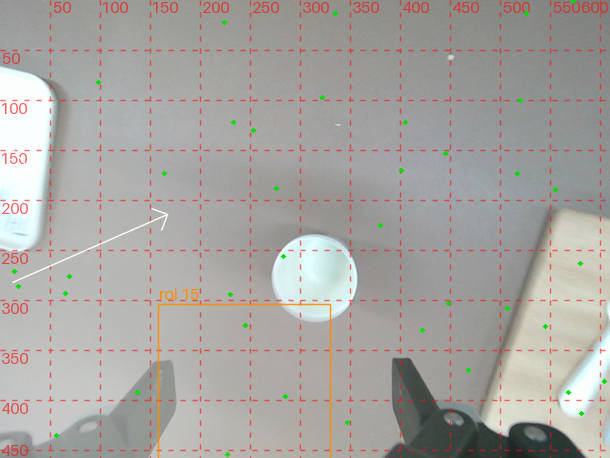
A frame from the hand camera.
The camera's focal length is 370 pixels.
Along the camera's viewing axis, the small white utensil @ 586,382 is 356 millimetres out.
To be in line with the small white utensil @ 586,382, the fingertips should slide 284 millimetres right.
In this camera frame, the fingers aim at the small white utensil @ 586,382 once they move down.
